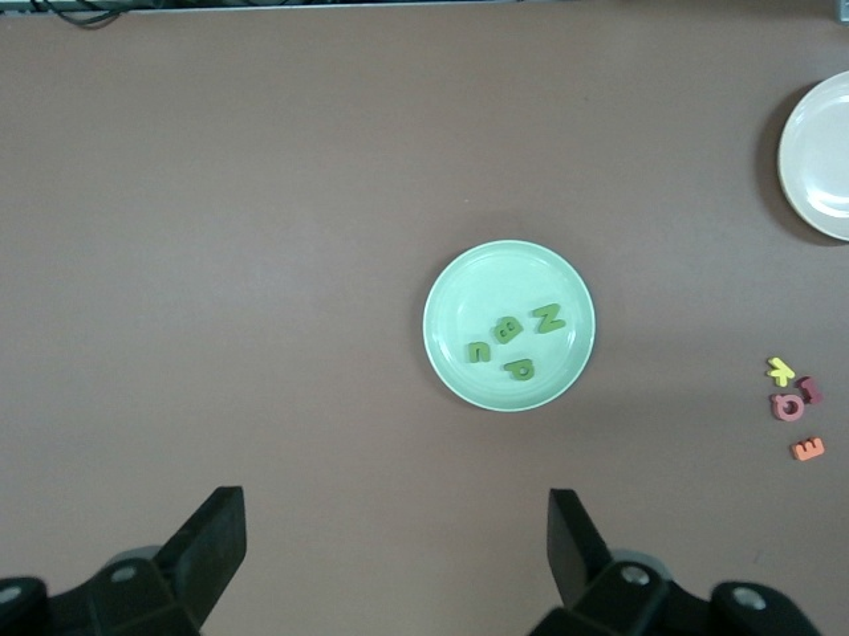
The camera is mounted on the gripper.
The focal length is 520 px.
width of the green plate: 19.9 centimetres
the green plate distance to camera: 61.2 centimetres
